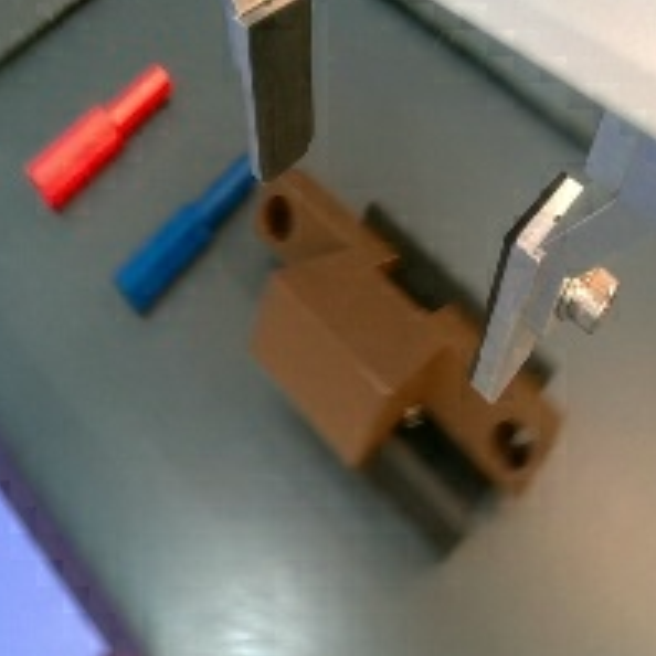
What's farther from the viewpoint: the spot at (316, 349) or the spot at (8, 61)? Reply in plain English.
The spot at (8, 61) is deeper.

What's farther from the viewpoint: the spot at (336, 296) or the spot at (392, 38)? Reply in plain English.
The spot at (392, 38) is deeper.

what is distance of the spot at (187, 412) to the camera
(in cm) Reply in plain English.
Roughly 29 cm from the viewpoint.

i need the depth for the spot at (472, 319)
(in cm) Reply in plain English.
Its depth is about 27 cm.

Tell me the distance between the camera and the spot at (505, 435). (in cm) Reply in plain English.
It's about 25 cm away.

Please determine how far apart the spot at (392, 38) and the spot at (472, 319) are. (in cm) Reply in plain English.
Roughly 21 cm in a straight line.

